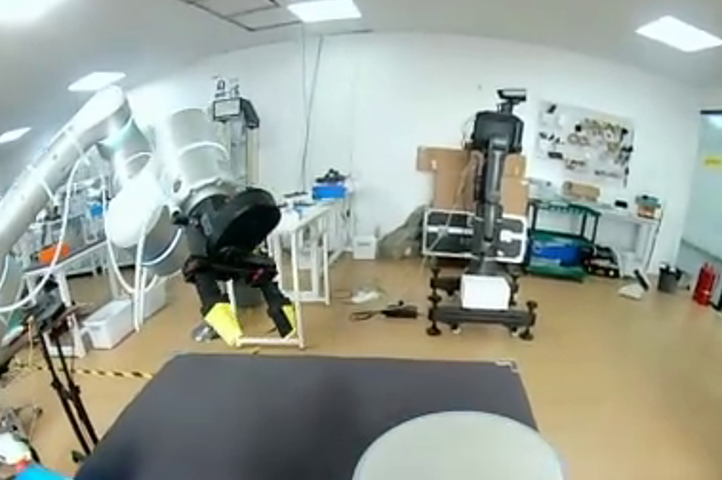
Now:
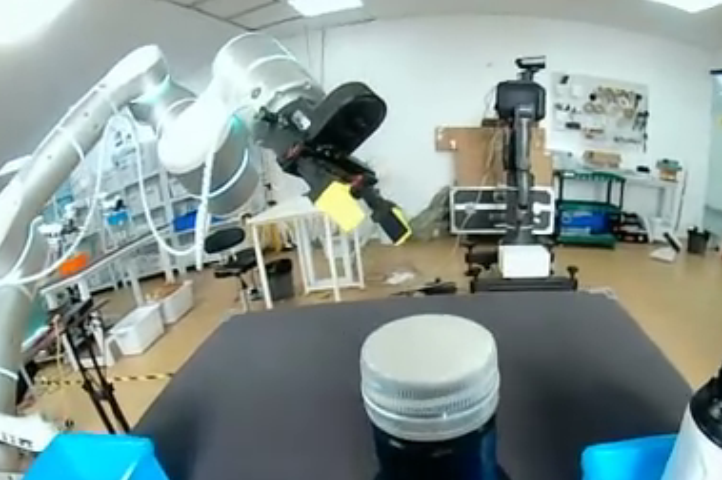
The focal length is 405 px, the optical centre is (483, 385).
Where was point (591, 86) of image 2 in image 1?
[578, 117]
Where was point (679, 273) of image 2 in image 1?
[646, 310]
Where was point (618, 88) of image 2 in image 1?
[604, 121]
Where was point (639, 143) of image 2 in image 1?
[619, 178]
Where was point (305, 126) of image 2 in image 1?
[209, 232]
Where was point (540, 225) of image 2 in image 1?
[509, 253]
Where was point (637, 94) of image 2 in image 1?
[623, 128]
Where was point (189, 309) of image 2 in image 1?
[162, 307]
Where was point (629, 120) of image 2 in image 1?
[612, 154]
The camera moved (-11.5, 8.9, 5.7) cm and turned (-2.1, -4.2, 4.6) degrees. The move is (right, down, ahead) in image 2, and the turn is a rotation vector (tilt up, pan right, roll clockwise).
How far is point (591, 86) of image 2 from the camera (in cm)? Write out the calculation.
In image 1: (578, 117)
Lens distortion: too large to triangulate
Depth by eye ≈ 323.5 cm
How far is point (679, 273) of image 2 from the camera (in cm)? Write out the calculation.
In image 1: (646, 310)
Lens distortion: too large to triangulate
Depth by eye ≈ 309.0 cm
